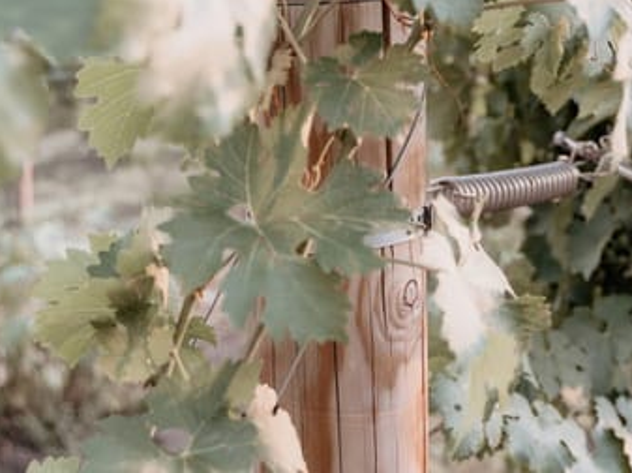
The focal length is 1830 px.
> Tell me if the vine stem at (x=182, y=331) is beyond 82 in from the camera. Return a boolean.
False
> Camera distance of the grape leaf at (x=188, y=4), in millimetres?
About 867 mm.
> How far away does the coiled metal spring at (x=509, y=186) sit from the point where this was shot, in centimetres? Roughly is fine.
About 136 cm.
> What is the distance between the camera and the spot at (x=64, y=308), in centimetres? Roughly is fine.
About 113 cm.
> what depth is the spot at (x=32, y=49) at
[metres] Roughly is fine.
About 0.85 m.
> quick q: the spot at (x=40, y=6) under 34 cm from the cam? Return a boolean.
False
